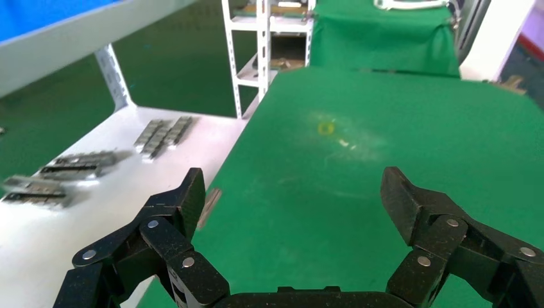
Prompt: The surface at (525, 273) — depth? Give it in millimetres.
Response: 83mm or so.

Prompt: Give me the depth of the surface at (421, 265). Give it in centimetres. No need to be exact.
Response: The camera is 8cm from the surface at (421, 265).

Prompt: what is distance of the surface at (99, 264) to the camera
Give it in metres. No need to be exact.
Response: Around 0.09m.

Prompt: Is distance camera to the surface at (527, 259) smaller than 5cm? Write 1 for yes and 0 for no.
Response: 0

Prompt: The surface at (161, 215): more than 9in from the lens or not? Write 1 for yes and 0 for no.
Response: 0

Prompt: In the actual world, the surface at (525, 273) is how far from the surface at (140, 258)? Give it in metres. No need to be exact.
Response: Straight line: 0.12m.

